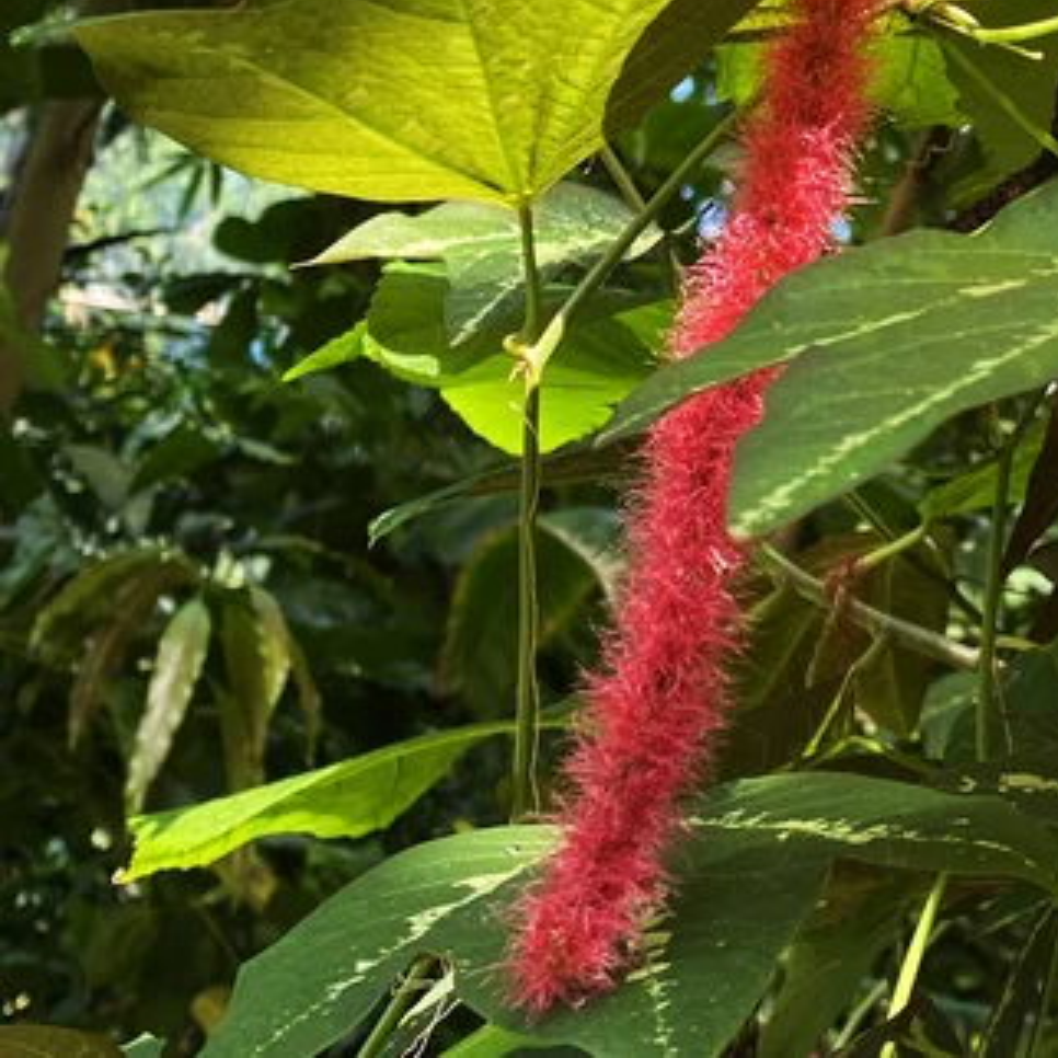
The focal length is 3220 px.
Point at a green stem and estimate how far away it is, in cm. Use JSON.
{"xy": [530, 550], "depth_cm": 76.1}
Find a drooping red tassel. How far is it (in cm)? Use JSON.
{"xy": [727, 277], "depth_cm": 70.1}
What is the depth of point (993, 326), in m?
0.606
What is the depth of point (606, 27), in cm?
75.9
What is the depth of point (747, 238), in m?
0.704
